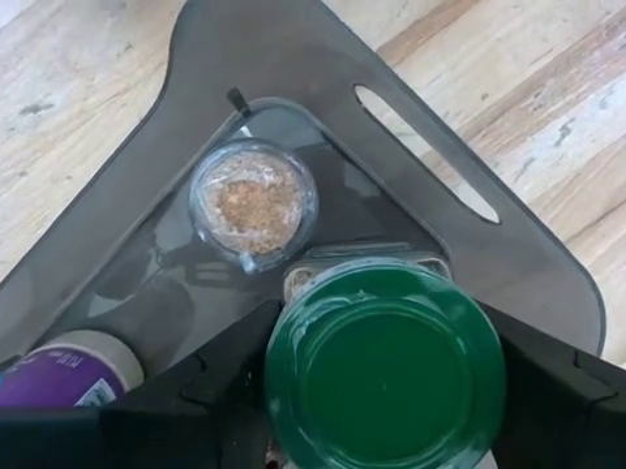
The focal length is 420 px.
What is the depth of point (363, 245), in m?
0.183
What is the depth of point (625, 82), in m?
0.182
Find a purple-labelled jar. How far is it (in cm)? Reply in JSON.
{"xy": [61, 378], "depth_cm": 13.7}
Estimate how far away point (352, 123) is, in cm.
17.7
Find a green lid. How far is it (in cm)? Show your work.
Location: (382, 365)
Edges: (265, 362), (504, 362)
Size in pixels = 504 − 265 = 239 px
Real size ≈ 4.3 cm
Depth = focal length × real size ÷ size in pixels = 420 × 4.3 ÷ 239 = 7.6 cm
